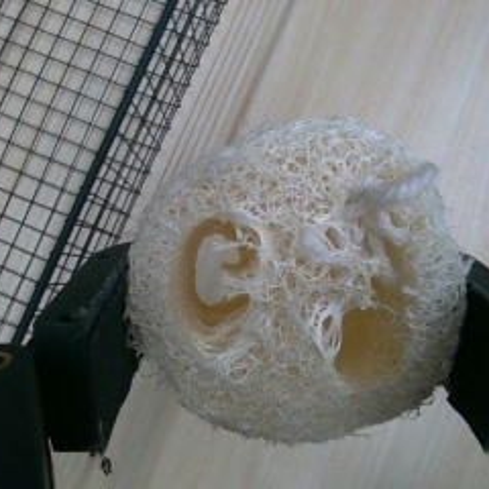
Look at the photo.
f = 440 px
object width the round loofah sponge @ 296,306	2.0 inches.
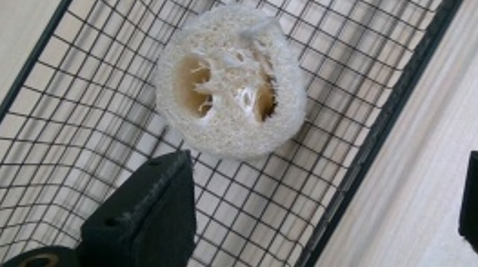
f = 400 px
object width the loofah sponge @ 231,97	2.2 inches.
